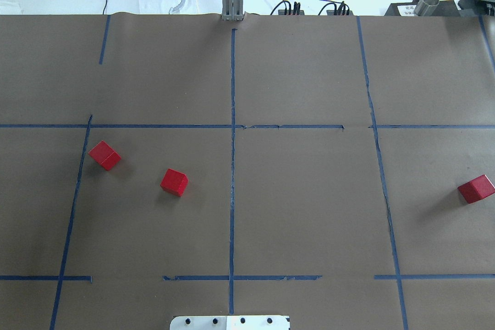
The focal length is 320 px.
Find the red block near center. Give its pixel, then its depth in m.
(174, 182), 0.788 m
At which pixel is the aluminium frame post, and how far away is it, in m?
(232, 10), 0.989 m
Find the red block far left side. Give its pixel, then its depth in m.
(108, 158), 0.807 m
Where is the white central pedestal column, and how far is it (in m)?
(191, 322), 0.711 m
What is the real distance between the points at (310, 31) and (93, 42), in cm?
68.2
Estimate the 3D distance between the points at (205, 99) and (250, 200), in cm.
32.7
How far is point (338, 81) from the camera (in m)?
0.95
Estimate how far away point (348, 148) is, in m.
0.88
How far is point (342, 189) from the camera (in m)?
0.84
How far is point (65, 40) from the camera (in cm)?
99.8
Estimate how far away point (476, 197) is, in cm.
79.3
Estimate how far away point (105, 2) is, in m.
1.20
